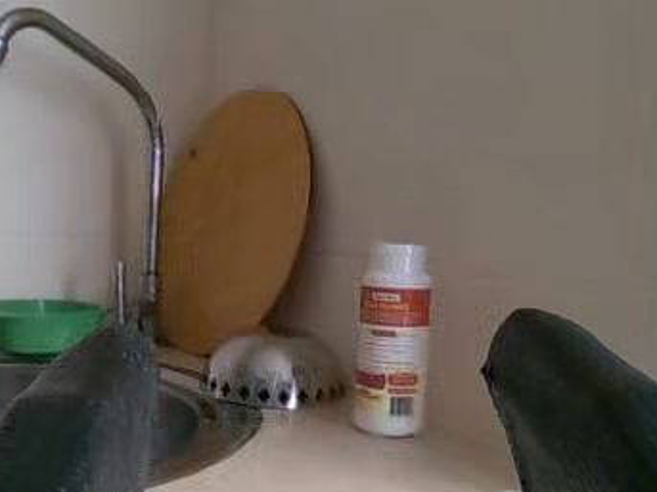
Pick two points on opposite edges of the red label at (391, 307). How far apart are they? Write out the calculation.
Actual size ≈ 4.7 cm
Edge pixels: (361, 307), (430, 307)
Apparent size = 430 - 361 = 69 px
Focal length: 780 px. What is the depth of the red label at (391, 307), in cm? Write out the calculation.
Distance = focal length × actual size / apparent size = 780 × 4.7 / 69 = 53.1 cm
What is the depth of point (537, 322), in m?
0.10
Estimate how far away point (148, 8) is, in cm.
89.0
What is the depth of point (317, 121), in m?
0.72
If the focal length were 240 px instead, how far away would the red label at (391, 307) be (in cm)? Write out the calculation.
Distance = focal length × actual size / apparent size = 240 × 4.7 / 69 = 16.3 cm
